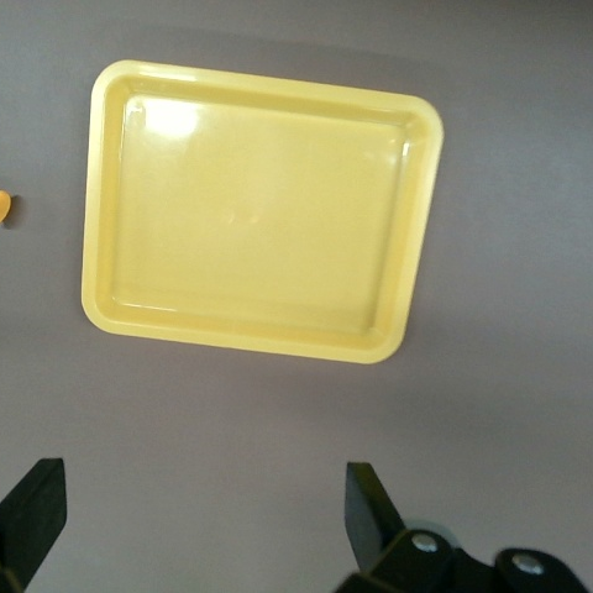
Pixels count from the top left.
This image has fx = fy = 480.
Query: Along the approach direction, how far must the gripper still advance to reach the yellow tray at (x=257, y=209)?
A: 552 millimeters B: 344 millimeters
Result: B
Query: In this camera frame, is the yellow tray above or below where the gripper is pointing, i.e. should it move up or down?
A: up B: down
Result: A
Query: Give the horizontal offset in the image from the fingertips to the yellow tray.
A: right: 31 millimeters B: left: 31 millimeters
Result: A
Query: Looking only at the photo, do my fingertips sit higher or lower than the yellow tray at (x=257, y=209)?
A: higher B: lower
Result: B
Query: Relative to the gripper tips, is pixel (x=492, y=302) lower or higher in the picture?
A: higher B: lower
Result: A
